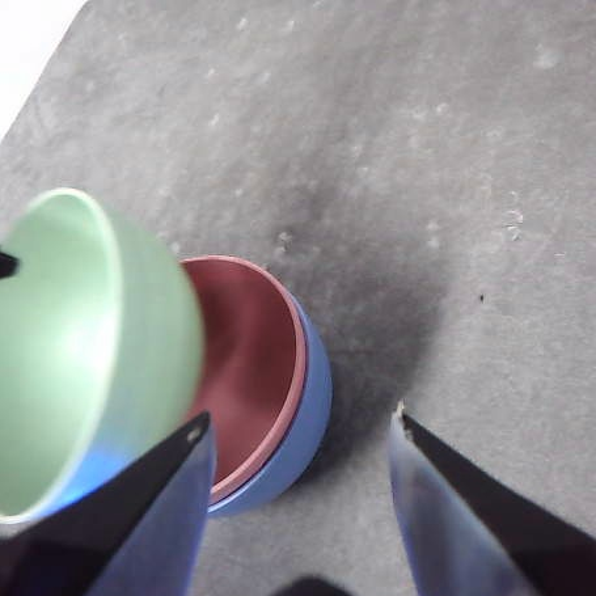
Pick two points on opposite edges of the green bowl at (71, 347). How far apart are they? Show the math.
True size ≈ 13.8 cm
Edges: (4, 522), (139, 229)
Size in pixels = √((139 - 4)² + (522 - 229)²) = 323 px
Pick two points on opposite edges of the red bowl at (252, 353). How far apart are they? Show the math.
True size ≈ 13.4 cm
Edges: (254, 265), (265, 502)
Size in pixels = √((265 - 254)² + (502 - 265)²) = 237 px
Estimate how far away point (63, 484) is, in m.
0.228
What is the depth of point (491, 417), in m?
0.319
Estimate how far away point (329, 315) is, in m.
0.409
